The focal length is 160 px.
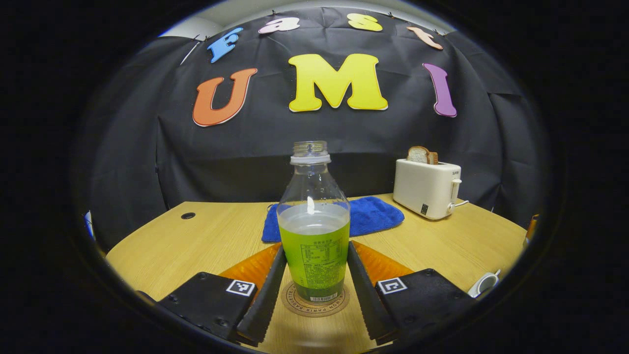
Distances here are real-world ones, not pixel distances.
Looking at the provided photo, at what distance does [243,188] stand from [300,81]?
1.497ft

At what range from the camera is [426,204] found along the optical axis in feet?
1.003

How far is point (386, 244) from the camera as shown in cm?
24.4

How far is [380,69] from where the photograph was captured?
40.7 centimetres

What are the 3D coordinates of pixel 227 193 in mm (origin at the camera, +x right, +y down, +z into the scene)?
(-308, 55, 503)

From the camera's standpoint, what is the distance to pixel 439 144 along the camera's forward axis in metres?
0.473

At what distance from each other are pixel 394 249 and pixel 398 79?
0.623 m

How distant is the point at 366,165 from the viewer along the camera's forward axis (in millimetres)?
485

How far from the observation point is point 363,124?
17.90 inches

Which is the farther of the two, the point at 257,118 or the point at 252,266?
the point at 257,118

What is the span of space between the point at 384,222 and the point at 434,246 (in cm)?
13.0

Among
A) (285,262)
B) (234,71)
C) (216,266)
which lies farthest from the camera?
(234,71)

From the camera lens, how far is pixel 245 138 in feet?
1.513

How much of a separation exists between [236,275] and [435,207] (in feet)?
1.295

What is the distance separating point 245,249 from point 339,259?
0.213m

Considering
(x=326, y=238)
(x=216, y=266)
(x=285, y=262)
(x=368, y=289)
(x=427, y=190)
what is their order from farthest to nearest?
(x=427, y=190)
(x=216, y=266)
(x=285, y=262)
(x=326, y=238)
(x=368, y=289)

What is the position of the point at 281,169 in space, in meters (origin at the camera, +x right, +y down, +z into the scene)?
(-0.100, -0.038, 0.482)

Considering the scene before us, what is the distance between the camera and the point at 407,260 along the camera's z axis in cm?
18.7

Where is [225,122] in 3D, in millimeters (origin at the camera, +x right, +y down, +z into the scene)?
(-307, -228, 455)

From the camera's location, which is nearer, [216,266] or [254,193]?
[216,266]

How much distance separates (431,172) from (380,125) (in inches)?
10.01

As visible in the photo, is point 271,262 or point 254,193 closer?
point 271,262

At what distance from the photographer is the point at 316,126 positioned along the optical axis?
0.455 m
